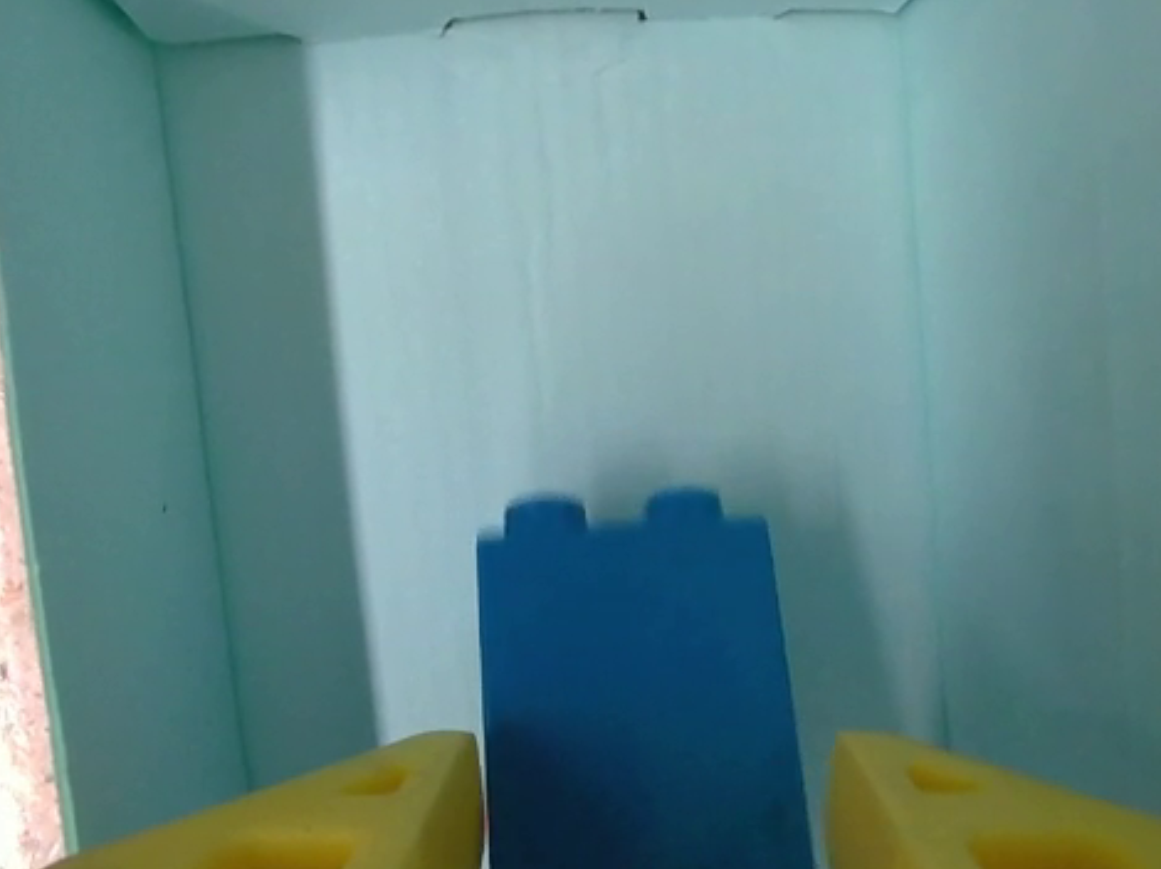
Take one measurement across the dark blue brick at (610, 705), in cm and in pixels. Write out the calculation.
True size ≈ 3.2 cm
Edge pixels: (484, 717), (791, 689)
Size in pixels = sqrt((791 - 484)^2 + (717 - 689)^2) = 308 px
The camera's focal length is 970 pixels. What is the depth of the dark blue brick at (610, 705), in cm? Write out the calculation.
Distance from the camera = focal length * true size / size in pixels = 970 * 3.2 / 308 = 10.1 cm
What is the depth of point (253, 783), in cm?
12.9
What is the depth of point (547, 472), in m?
0.133
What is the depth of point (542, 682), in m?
0.100
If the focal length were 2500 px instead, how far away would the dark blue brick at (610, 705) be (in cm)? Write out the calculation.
Distance from the camera = focal length * true size / size in pixels = 2500 * 3.2 / 308 = 26.0 cm
